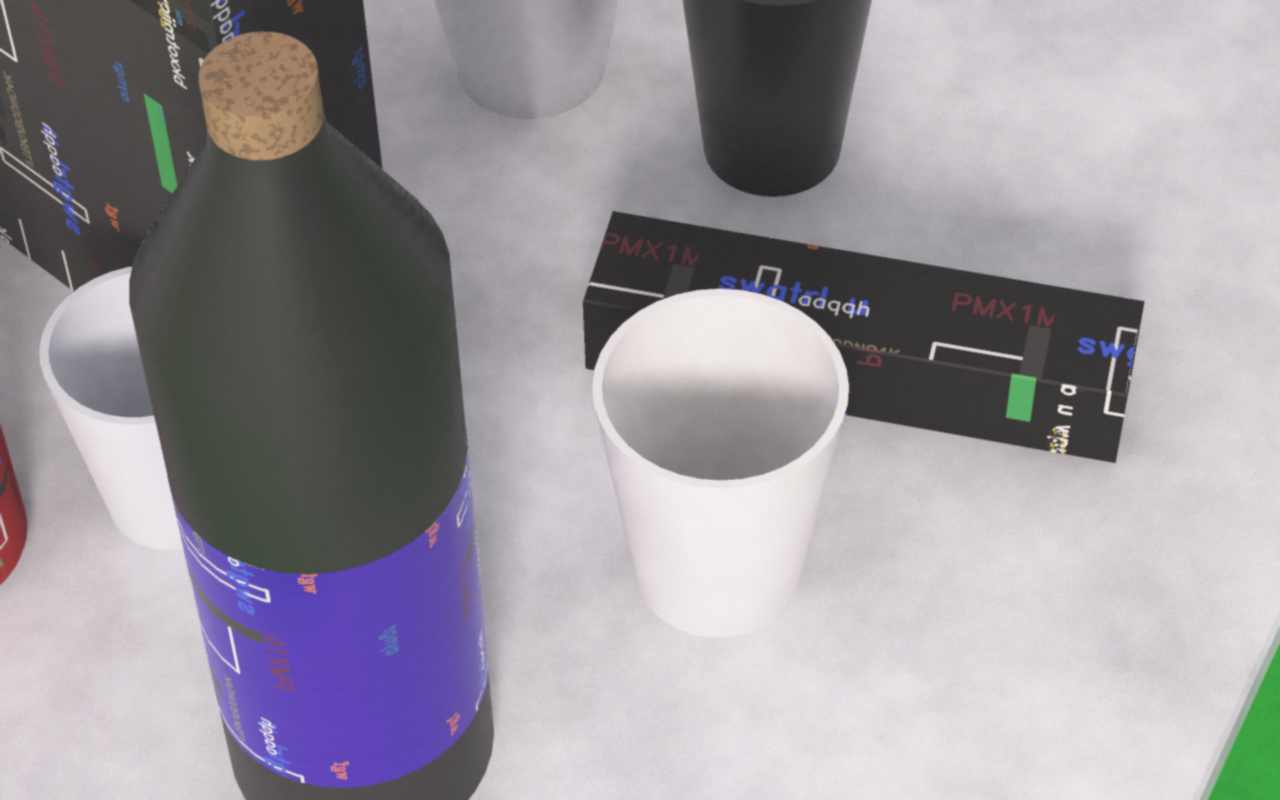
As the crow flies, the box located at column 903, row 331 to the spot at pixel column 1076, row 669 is 0.134 m.
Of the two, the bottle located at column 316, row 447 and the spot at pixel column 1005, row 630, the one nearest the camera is the bottle located at column 316, row 447.
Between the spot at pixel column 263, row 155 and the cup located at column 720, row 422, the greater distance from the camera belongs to the cup located at column 720, row 422.
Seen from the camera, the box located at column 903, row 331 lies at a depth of 1.063 m.
